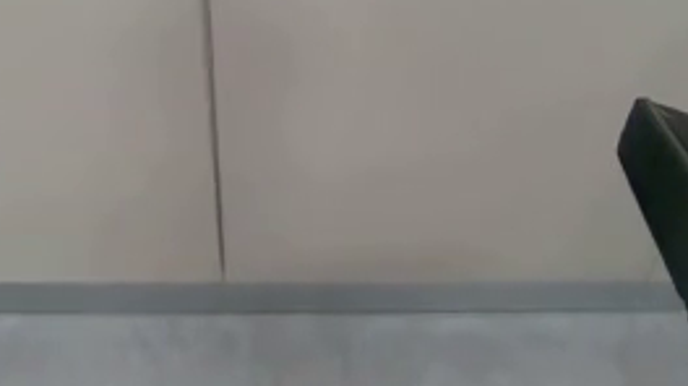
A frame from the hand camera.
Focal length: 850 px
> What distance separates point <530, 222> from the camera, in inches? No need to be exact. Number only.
32
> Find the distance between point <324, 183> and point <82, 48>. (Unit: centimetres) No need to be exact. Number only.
24
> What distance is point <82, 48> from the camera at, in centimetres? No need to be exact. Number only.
63
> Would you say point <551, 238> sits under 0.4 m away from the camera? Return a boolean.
False
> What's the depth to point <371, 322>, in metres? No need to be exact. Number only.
0.93
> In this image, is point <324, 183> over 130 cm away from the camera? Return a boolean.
False
